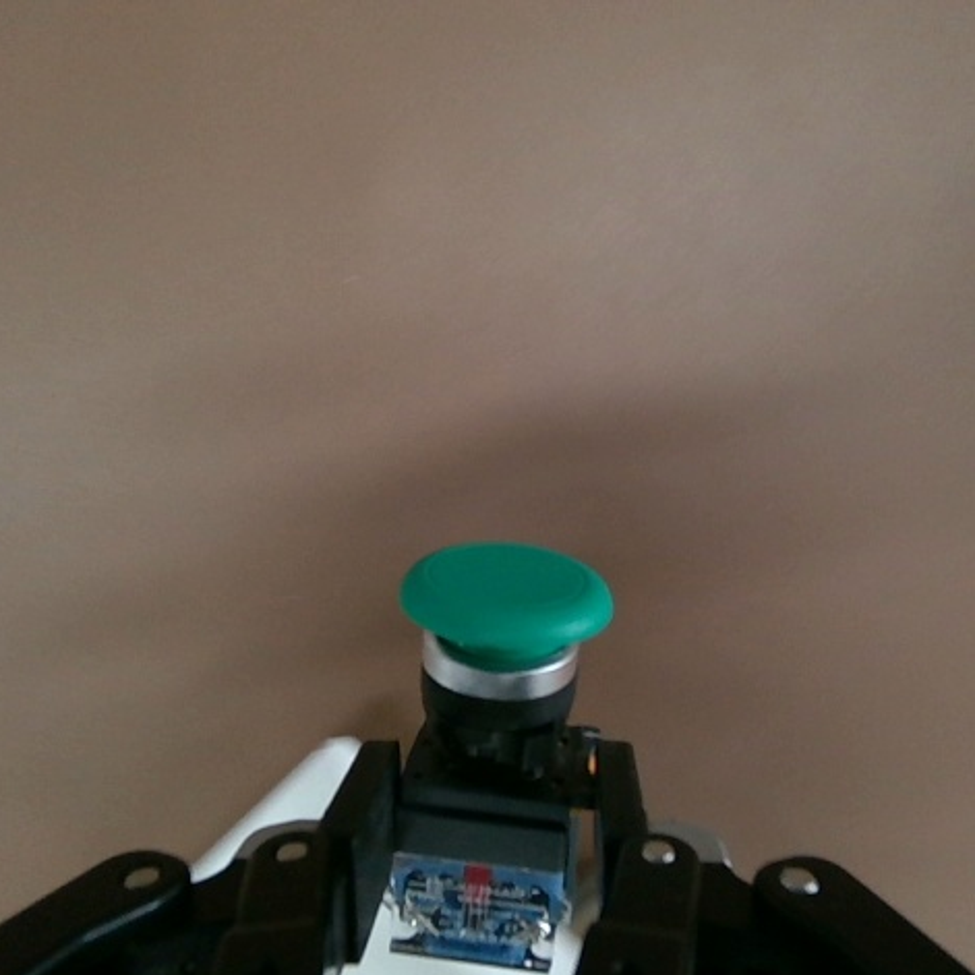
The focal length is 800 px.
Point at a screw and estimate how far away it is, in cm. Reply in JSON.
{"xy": [800, 880], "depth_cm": 10.7}
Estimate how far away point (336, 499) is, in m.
0.409
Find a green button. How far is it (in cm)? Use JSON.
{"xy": [510, 605], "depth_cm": 14.3}
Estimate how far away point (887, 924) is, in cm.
10.0
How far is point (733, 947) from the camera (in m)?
0.105
